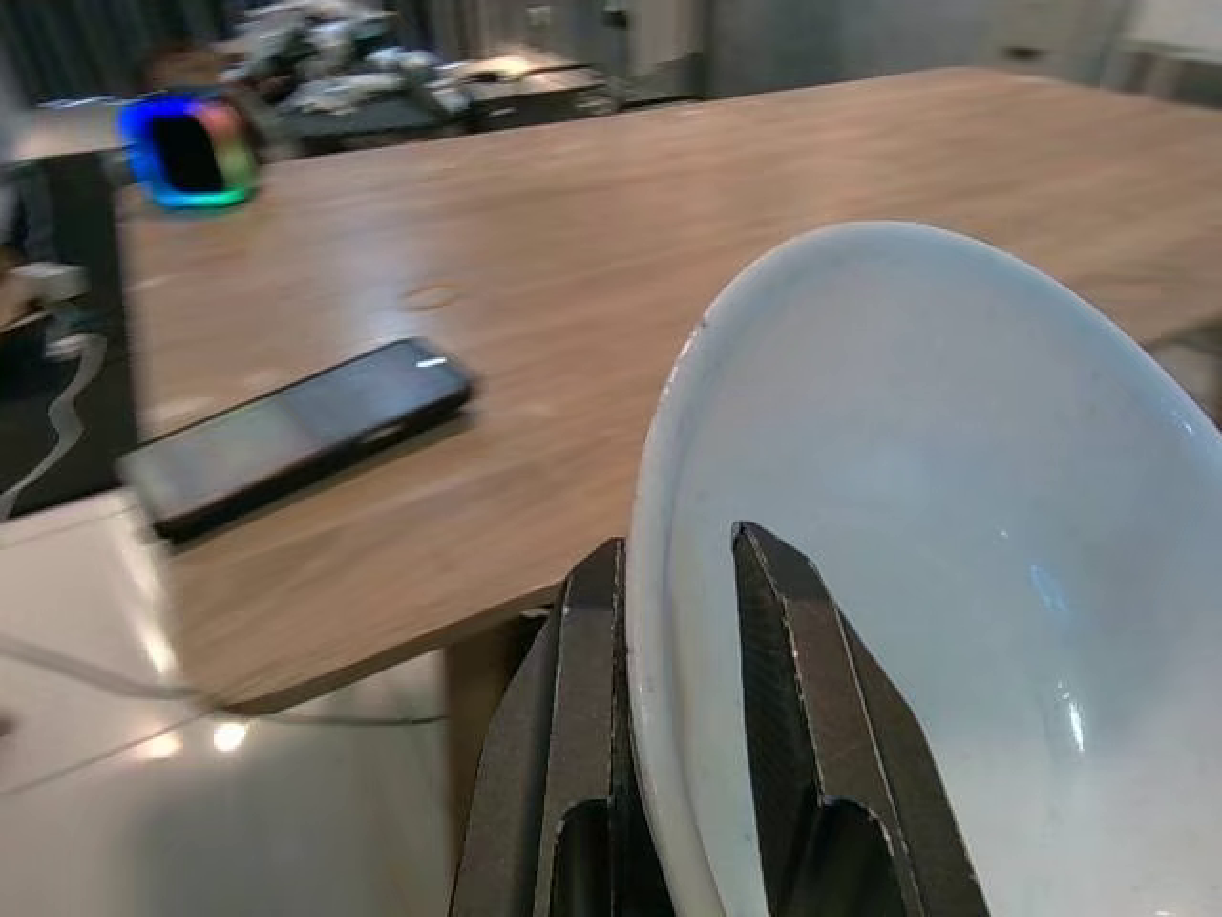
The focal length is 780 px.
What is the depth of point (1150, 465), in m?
0.150
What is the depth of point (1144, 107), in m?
0.932
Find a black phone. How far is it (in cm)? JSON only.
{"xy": [289, 434], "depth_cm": 33.4}
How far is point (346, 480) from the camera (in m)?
0.329
